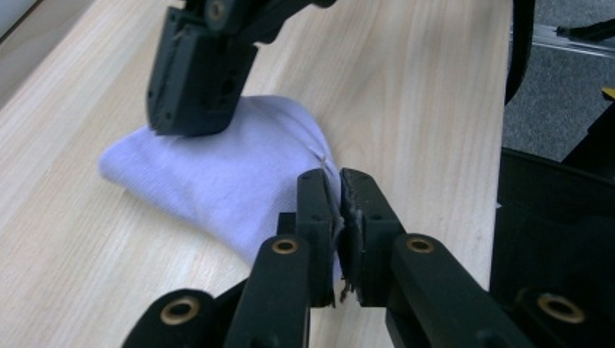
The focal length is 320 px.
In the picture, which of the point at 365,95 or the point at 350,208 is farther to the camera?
the point at 365,95

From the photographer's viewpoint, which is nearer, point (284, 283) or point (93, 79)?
point (284, 283)

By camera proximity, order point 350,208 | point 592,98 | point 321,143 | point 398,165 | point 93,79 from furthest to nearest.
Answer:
point 592,98 → point 93,79 → point 398,165 → point 321,143 → point 350,208

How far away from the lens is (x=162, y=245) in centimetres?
12.7

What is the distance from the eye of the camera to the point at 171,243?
0.127 meters

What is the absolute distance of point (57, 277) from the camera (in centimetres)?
12.2

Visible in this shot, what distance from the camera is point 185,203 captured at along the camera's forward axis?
11.3 centimetres

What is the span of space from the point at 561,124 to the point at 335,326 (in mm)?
933

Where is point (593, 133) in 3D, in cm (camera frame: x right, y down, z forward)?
(31.2, -4.4, 34.2)

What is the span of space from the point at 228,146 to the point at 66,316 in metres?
0.089

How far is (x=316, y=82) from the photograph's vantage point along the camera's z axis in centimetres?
16.1

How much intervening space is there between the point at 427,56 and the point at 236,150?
0.395 ft

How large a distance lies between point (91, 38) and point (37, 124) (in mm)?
58

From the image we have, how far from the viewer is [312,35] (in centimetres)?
17.4

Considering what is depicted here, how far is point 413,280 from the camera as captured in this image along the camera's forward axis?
0.058 meters

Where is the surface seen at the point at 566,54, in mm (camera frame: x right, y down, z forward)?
(726, -336, 880)

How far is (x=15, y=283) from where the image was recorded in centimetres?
12.1

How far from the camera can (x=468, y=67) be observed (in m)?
0.163

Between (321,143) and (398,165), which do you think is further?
(398,165)

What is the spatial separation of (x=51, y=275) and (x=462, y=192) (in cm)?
17.0

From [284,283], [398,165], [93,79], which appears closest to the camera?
[284,283]

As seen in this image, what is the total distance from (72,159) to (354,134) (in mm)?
130

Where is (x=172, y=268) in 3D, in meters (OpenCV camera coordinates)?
(-0.053, 0.037, 0.123)
